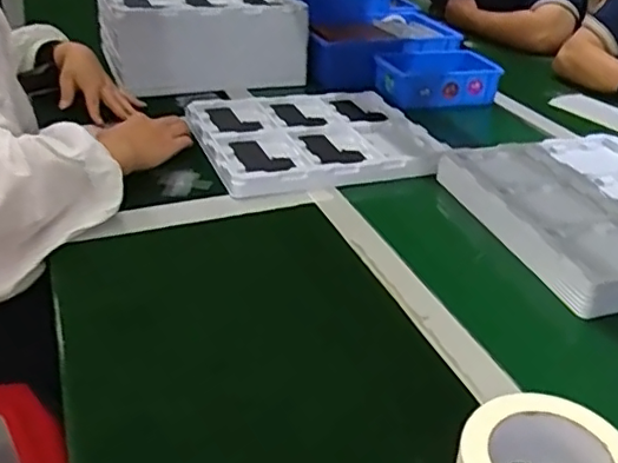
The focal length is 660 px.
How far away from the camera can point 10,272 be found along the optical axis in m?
0.712

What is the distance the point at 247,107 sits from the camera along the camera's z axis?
103.1cm

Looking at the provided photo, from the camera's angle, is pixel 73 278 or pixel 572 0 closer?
pixel 73 278

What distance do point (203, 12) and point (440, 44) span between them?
419 mm

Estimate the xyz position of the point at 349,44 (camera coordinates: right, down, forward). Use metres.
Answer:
(0.073, -0.334, 1.172)

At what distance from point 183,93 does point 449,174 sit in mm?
548

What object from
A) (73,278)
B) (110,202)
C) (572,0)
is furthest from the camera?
(572,0)

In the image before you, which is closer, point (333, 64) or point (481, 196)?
point (481, 196)

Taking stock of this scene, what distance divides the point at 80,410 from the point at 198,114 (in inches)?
22.56

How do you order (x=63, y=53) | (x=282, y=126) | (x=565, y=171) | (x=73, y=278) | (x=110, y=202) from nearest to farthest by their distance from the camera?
(x=73, y=278)
(x=110, y=202)
(x=565, y=171)
(x=282, y=126)
(x=63, y=53)

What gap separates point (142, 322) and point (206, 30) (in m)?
0.657

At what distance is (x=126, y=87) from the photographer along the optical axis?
1.114 meters

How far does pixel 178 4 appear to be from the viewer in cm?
115.9

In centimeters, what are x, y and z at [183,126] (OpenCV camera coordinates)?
(-17.3, -14.6, 93.1)

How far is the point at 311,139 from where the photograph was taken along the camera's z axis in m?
0.920

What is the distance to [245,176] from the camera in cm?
81.3

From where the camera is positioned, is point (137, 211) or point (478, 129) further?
point (478, 129)

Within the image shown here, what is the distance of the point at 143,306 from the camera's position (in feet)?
2.090

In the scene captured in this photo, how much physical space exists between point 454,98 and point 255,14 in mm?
366

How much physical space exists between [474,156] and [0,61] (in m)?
0.591

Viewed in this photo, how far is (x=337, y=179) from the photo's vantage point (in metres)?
0.838

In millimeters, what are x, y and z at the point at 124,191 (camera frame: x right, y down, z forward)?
(-206, -45, 761)

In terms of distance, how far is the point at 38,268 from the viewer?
727 mm
